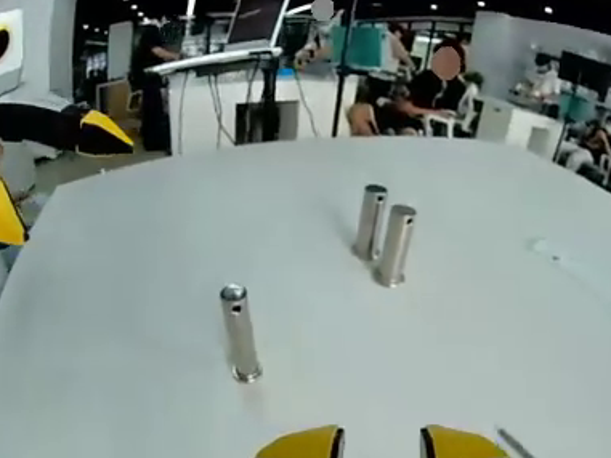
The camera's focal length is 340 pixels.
the spot at (539, 338) depth (from camera): 209 millimetres.
closer one (the spot at (496, 88), the spot at (263, 50)): The spot at (263, 50).
the spot at (206, 202) z-depth: 394 millimetres.
nearer item, the spot at (406, 228) vs the spot at (411, 365): The spot at (411, 365).
